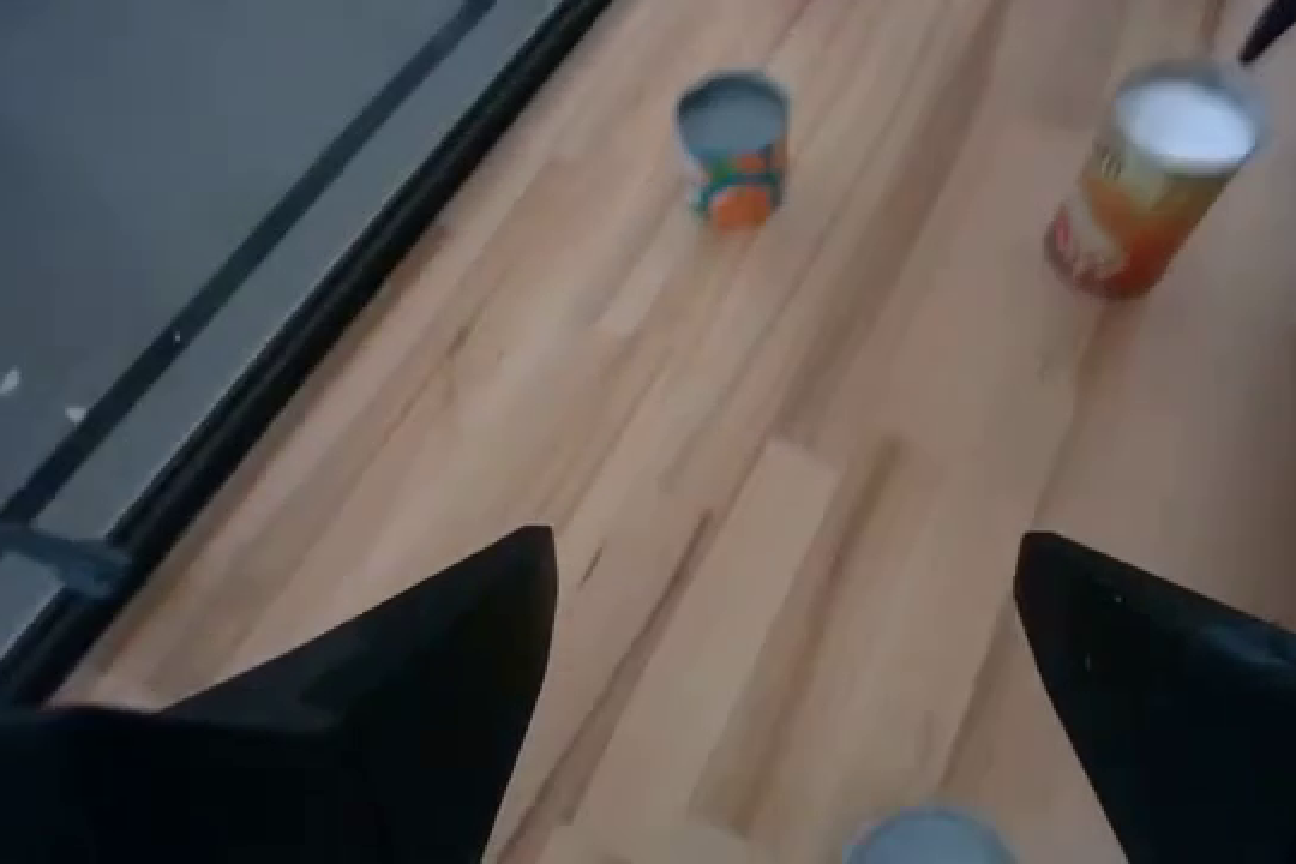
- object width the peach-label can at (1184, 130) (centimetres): 6.3
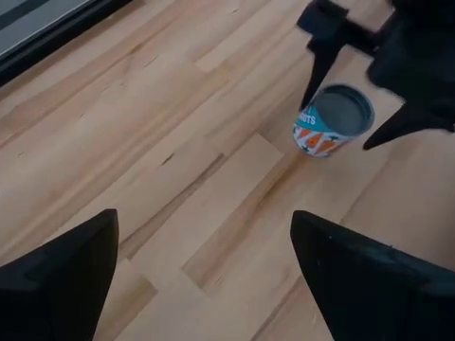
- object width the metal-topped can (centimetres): 6.0
